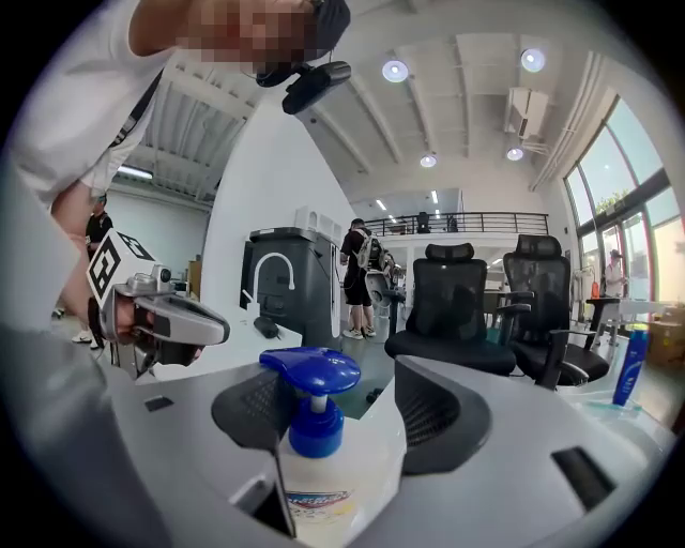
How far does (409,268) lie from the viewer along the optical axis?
533.6cm

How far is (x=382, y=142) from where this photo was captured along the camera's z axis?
15.345 ft

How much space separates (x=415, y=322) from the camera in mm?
979

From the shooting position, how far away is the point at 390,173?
219.19 inches

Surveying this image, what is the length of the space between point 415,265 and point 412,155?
20.091ft

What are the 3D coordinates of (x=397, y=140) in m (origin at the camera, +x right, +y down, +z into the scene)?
(1.743, -4.734, 4.516)

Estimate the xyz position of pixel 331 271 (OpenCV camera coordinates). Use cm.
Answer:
(-12.3, -3.6, 120.9)

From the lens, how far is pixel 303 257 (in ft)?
3.182

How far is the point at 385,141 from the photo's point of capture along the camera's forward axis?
461.7cm

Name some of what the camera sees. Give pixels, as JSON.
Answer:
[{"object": "bottle", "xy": [321, 460]}]

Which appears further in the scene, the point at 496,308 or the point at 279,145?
the point at 279,145

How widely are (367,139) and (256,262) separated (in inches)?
240.25

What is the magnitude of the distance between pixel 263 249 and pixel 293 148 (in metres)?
2.345

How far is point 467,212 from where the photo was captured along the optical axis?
4.453m

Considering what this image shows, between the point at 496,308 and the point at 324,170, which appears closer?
the point at 496,308

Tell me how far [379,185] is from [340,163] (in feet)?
5.848

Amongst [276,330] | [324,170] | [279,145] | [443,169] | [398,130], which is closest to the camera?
[276,330]

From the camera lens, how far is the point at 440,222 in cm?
518.0
